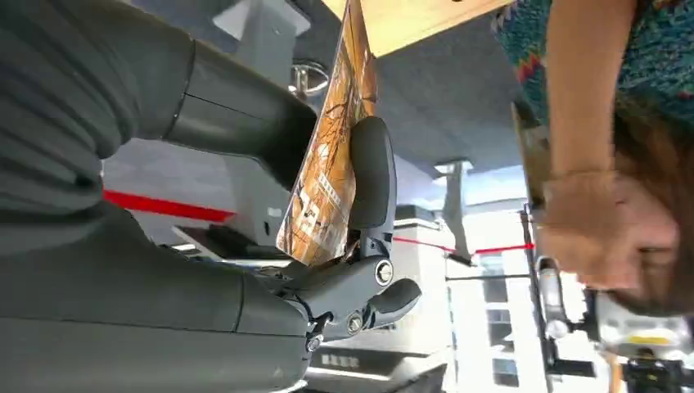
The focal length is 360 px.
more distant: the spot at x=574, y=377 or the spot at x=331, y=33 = The spot at x=574, y=377
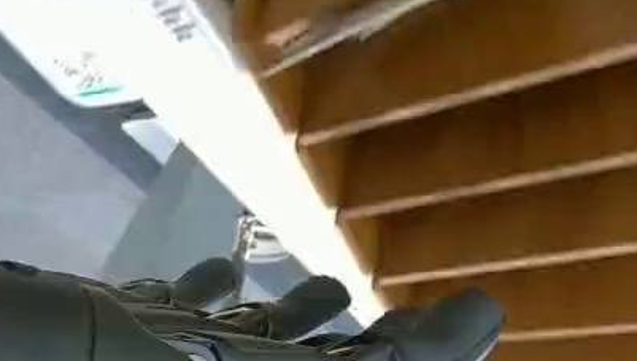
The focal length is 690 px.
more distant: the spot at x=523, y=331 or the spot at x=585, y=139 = The spot at x=523, y=331
